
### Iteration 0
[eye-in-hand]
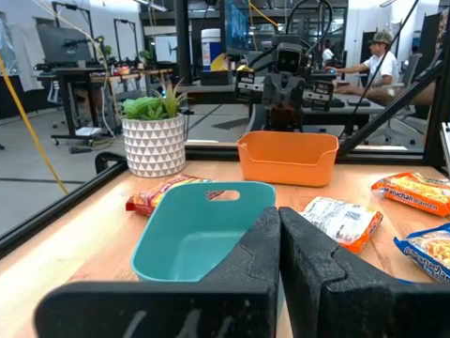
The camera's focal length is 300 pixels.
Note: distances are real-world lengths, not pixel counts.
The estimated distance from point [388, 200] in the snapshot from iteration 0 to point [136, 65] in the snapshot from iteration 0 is 5166 mm.

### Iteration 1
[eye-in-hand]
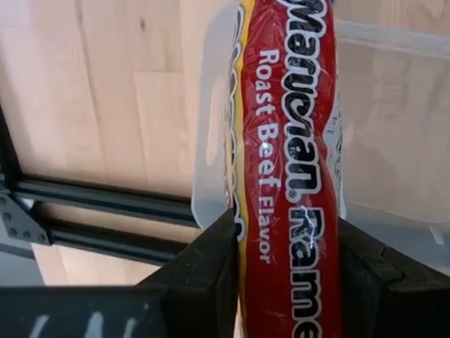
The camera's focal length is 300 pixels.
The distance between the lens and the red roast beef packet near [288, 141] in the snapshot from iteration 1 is 77 mm.
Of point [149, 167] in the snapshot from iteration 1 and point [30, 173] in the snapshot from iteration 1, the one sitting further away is point [30, 173] in the snapshot from iteration 1.

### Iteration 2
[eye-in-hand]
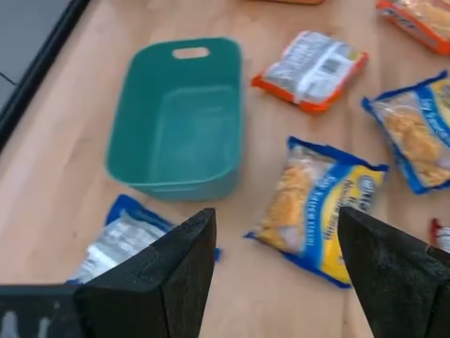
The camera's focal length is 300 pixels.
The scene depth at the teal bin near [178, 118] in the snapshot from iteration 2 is 445 mm.

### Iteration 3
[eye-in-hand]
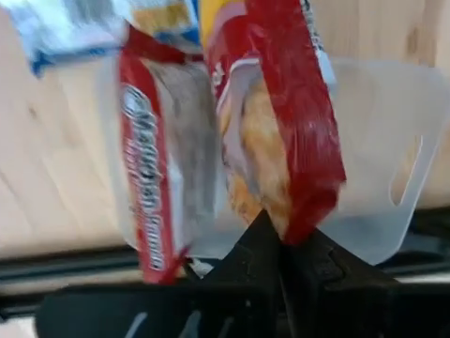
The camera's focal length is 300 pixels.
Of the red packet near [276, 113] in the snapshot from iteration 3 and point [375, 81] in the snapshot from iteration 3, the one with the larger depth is point [375, 81] in the snapshot from iteration 3.
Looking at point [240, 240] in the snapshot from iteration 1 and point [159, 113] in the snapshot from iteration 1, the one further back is point [159, 113] in the snapshot from iteration 1.

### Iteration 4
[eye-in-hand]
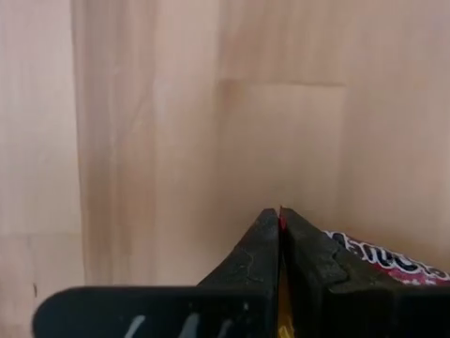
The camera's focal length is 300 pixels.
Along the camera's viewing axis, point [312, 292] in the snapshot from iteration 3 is 63 mm out.
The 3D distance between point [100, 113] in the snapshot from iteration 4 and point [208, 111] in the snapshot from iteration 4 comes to 36 mm.
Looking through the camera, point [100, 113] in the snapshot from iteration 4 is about 105 mm away.
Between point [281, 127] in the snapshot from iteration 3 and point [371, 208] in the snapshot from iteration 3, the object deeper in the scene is point [371, 208] in the snapshot from iteration 3.
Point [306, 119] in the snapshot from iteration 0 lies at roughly 1129 mm from the camera.
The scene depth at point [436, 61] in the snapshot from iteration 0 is 633 mm.
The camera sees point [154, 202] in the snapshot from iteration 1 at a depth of 293 mm.
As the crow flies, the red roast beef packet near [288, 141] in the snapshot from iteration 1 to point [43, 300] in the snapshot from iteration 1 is 59 mm.
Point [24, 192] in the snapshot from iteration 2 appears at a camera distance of 436 mm.
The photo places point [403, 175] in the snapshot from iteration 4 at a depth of 115 mm.
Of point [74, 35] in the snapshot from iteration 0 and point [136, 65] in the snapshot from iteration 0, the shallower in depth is point [74, 35] in the snapshot from iteration 0.
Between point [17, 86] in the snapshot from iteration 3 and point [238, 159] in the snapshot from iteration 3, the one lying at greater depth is point [17, 86] in the snapshot from iteration 3.
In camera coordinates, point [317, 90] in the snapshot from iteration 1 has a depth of 79 mm.
